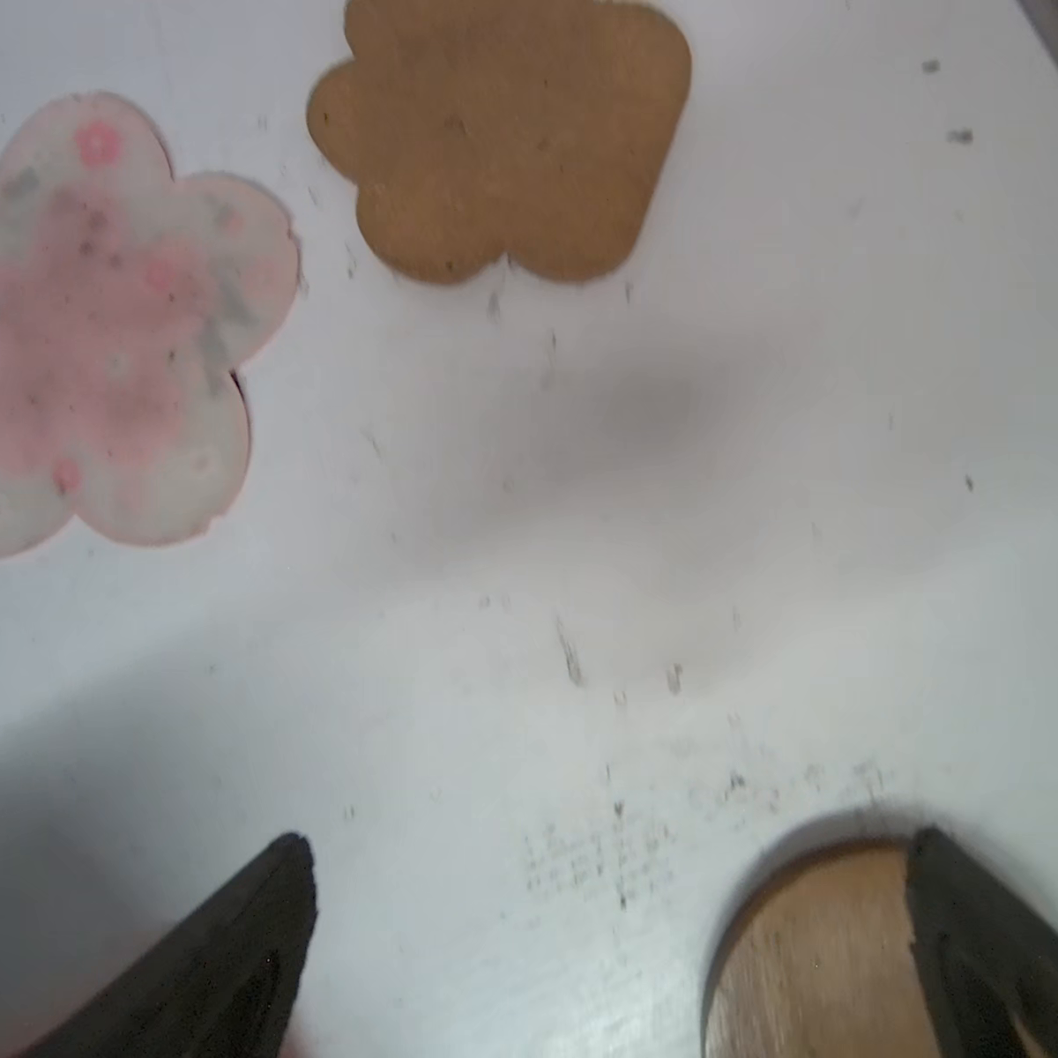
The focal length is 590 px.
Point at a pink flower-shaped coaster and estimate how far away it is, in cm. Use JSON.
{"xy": [69, 306], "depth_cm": 20.6}
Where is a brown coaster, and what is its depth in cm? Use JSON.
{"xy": [498, 112], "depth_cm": 19.6}
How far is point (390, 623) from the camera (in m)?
0.190
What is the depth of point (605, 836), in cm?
18.0
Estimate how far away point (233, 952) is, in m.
0.076
